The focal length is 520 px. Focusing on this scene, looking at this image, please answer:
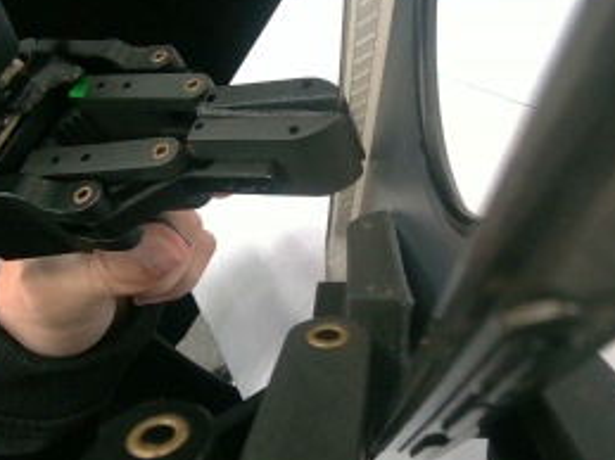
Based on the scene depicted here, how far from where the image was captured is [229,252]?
0.35m

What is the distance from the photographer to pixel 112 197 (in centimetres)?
13.7

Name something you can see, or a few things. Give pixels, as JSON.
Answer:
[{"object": "plate", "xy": [388, 124]}]

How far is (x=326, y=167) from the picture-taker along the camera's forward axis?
11.8 centimetres

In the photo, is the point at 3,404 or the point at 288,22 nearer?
the point at 3,404

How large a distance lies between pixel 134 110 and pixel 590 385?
13.7 centimetres

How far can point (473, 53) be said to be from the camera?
0.24 metres

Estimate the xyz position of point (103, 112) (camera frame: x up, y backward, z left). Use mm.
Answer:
(35, -161, 61)

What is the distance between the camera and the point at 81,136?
0.17 m

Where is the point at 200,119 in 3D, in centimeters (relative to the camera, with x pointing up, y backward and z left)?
(2.8, -13.2, 2.6)

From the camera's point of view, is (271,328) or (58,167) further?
(271,328)

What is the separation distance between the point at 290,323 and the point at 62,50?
0.542 feet

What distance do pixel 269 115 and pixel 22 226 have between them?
0.08m

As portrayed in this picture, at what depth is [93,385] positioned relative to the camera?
23.3 cm

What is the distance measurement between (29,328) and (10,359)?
19 mm

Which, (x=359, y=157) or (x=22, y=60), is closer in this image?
(x=359, y=157)

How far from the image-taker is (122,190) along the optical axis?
137mm

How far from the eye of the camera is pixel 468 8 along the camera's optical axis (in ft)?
0.84
